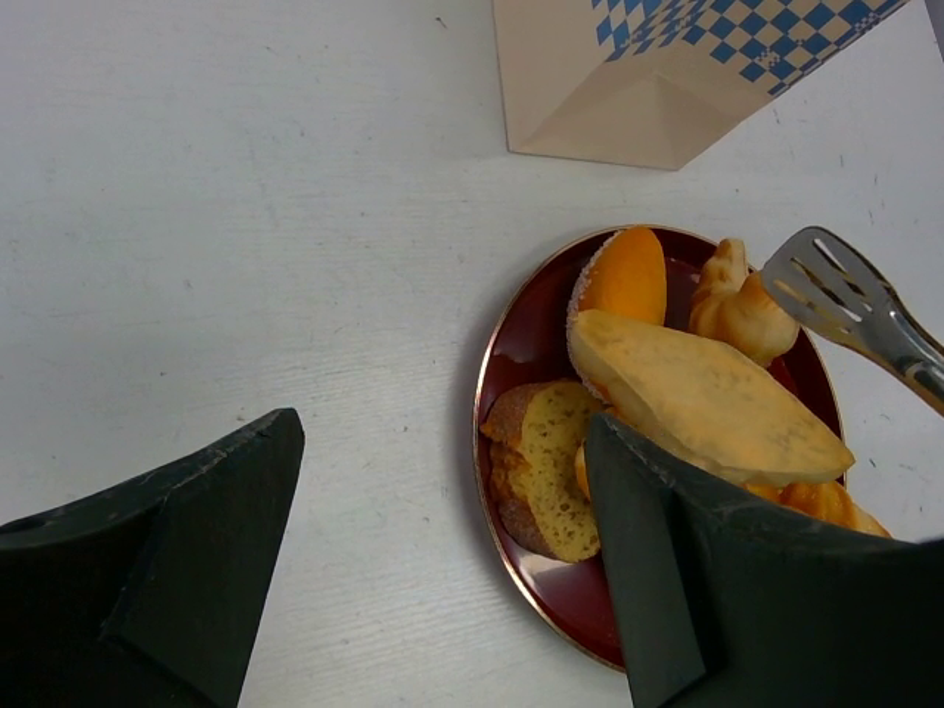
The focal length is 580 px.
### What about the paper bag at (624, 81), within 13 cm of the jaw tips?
no

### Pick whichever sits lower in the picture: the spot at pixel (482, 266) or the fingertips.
the fingertips

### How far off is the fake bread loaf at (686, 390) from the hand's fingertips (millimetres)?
around 196 mm

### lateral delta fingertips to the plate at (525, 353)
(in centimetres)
right: 4.7 cm

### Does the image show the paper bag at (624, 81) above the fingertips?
yes

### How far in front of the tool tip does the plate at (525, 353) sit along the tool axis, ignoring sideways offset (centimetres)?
around 16.3 cm

